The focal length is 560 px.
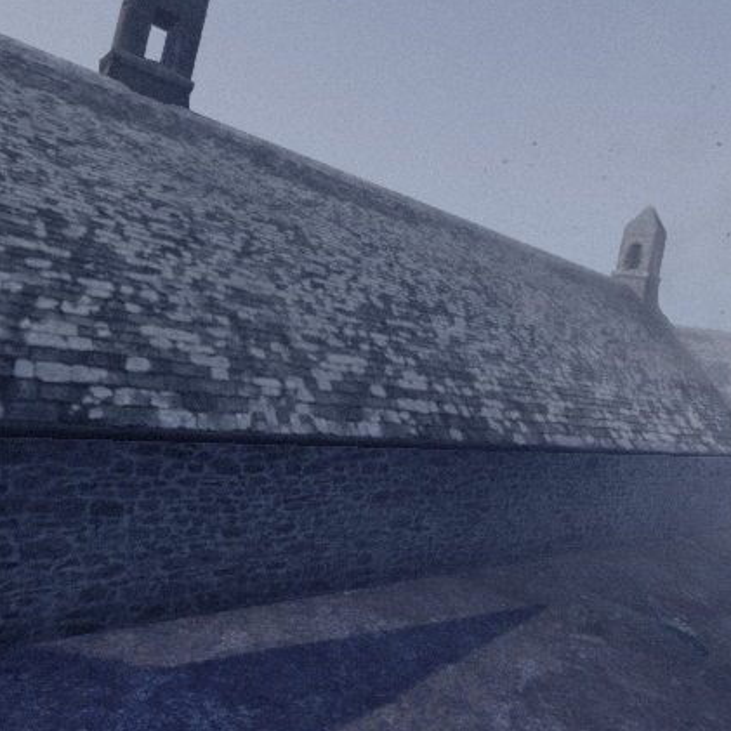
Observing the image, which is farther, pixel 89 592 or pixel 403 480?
pixel 403 480

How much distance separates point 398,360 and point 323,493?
339 cm

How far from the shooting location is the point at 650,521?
17.3 meters

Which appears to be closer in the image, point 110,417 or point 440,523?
point 110,417

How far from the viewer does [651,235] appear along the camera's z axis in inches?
988

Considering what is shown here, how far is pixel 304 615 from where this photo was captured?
9.85 meters

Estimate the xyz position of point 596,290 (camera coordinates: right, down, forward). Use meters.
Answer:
(9.84, -3.21, 22.62)

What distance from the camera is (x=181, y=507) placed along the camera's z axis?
347 inches

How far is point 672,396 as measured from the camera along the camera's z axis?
786 inches

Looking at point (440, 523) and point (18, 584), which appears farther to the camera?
point (440, 523)

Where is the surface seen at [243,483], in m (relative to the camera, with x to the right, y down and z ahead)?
(-1.88, 1.81, 9.29)

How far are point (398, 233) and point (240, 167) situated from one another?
486 cm

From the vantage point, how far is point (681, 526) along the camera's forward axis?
18692 millimetres

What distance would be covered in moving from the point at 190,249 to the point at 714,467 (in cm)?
1907

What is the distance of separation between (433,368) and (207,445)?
559 centimetres

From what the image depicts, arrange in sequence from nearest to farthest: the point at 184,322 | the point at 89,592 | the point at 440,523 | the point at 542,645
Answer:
1. the point at 89,592
2. the point at 184,322
3. the point at 542,645
4. the point at 440,523

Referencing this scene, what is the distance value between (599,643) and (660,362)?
46.6 feet

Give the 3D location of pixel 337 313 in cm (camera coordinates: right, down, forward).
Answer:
(-56, -118, 1209)

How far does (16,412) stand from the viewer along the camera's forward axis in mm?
7311

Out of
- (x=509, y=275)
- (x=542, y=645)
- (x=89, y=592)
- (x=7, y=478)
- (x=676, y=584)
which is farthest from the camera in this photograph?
(x=509, y=275)

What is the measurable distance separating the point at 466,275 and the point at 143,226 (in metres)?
9.59

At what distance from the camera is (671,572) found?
1508cm

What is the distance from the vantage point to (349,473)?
34.2 ft
